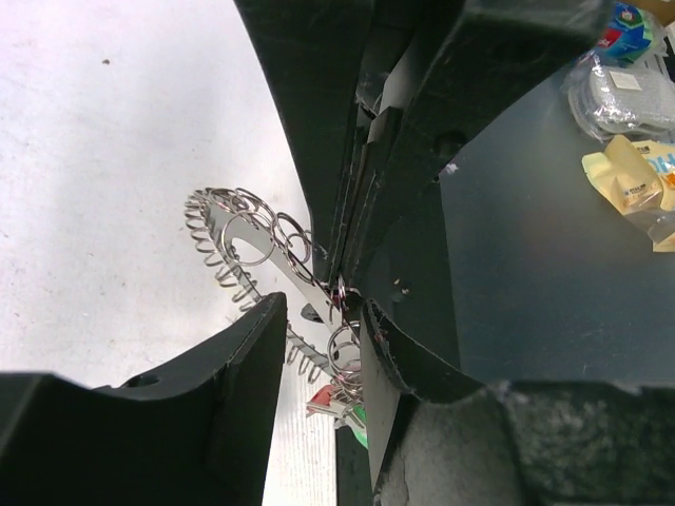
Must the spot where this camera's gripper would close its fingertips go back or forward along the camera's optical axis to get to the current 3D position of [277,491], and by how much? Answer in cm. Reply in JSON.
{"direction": "forward", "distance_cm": 19.6}

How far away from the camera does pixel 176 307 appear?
0.372 metres

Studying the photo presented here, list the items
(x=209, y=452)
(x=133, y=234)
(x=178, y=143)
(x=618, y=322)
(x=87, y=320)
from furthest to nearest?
(x=618, y=322) → (x=178, y=143) → (x=133, y=234) → (x=87, y=320) → (x=209, y=452)

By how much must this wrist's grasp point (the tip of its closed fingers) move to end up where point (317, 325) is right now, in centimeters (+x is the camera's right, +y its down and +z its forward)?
(-1.2, 4.8, 25.2)

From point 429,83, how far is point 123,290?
36.1 centimetres

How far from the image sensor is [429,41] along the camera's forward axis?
7.3 centimetres

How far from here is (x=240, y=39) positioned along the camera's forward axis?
1.593 ft

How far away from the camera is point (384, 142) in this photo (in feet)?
0.307

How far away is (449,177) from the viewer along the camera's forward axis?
50.3cm

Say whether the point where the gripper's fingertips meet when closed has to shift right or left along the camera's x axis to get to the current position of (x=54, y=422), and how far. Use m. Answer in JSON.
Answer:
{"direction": "left", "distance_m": 0.019}

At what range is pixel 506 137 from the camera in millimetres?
549

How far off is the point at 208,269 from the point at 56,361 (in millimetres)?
142

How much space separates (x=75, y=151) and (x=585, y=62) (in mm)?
655

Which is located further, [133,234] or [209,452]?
[133,234]

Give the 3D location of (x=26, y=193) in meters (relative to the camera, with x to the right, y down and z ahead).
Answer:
(-0.277, -0.058, 0.368)

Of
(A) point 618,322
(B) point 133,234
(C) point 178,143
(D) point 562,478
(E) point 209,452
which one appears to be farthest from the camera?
(A) point 618,322

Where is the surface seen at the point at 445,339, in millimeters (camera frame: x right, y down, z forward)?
(115, 86, 432)

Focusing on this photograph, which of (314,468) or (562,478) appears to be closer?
(562,478)

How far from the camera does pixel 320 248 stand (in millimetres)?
130

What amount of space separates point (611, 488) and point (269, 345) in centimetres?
9.4

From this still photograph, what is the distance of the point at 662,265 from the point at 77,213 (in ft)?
2.275

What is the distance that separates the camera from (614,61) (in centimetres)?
58.7

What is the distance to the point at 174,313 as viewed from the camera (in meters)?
0.369

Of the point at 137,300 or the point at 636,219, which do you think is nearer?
the point at 137,300

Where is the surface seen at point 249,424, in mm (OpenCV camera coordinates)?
(-19, 37, 91)

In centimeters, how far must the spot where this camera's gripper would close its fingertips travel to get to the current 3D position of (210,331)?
25.3

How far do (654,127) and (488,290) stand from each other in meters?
0.350
